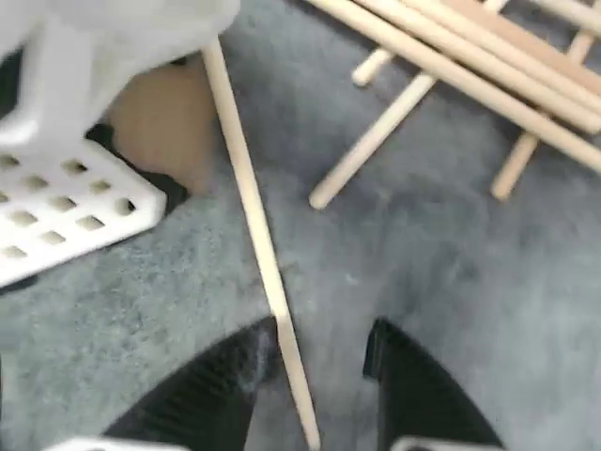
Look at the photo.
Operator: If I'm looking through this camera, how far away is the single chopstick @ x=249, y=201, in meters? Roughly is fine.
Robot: The camera is 0.13 m from the single chopstick @ x=249, y=201.
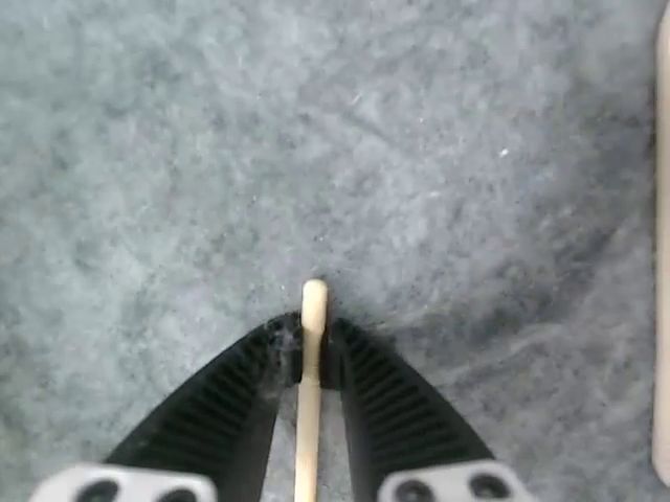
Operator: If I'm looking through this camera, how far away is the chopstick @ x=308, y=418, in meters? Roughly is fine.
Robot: The camera is 0.12 m from the chopstick @ x=308, y=418.
